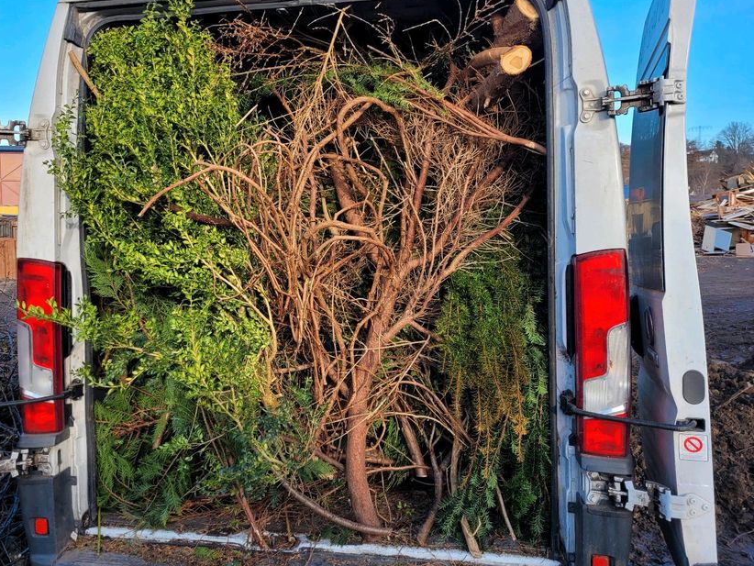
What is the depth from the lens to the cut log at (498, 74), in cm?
277.9
